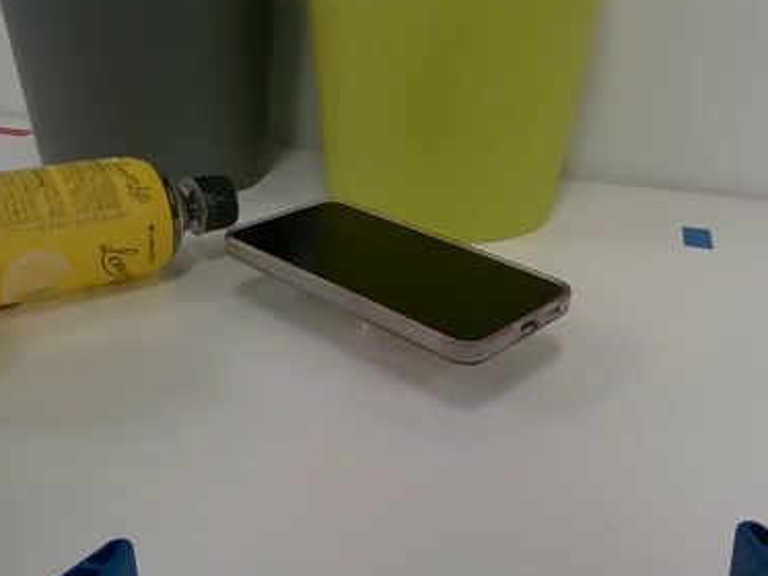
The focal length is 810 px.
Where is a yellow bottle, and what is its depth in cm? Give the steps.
Location: (71, 231)
Opposite edges: (89, 161), (107, 287)
Size in the image = sqrt((107 - 89)**2 + (287 - 161)**2) = 127 px
True size ~ 6.4 cm
Distance = focal length * true size / size in the image = 810 * 6.4 / 127 = 40.8 cm
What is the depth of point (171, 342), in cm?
38.0
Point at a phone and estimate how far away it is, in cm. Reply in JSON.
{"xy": [400, 276], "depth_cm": 36.8}
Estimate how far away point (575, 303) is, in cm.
44.5
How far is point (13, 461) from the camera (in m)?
0.30
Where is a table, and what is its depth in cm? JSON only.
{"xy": [460, 546], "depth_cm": 27.2}
